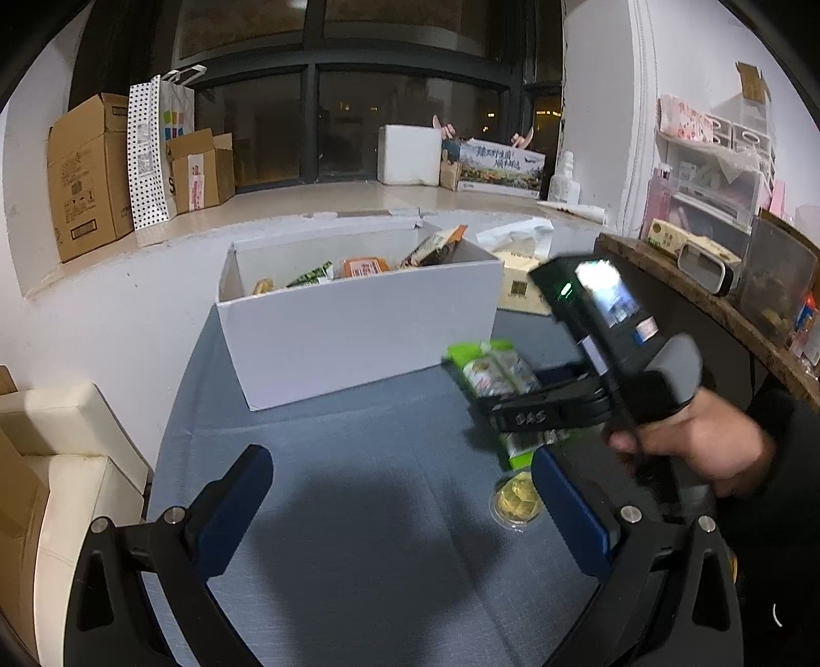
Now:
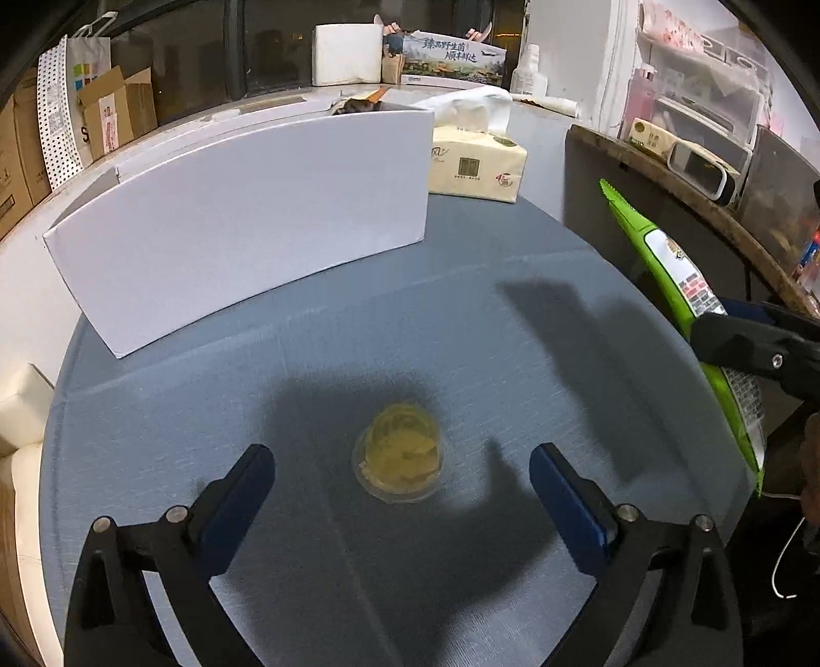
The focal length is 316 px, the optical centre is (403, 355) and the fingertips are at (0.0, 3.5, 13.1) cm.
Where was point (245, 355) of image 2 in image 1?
[372, 424]
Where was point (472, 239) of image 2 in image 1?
[521, 350]
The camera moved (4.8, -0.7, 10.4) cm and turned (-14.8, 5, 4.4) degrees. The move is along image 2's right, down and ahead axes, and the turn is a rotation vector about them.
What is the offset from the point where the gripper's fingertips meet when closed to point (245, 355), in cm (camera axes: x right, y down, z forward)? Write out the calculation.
Same point in image 1: (372, 424)
Lens distortion: too large to triangulate
Estimated depth ≈ 18.2 cm
Right of the camera ≈ -10.0 cm
Down from the camera ≈ 0.0 cm
From the fingertips = (right, down, depth) - fingertips = (-10.0, 0.0, 18.2) - (0.0, 3.5, 13.1) = (-10.0, -3.5, 5.1) cm
Would closing now pinch that exact spot? no
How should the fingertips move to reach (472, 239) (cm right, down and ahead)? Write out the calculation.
Same point in image 1: (521, 350)
Lens distortion: too large to triangulate
Estimated depth ≈ 28.1 cm
Right of the camera ≈ 6.5 cm
Down from the camera ≈ -11.1 cm
From the fingertips = (right, down, depth) - fingertips = (6.5, -11.1, 28.1) - (0.0, 3.5, 13.1) = (6.5, -14.6, 15.0) cm
Would closing now pinch that exact spot? no
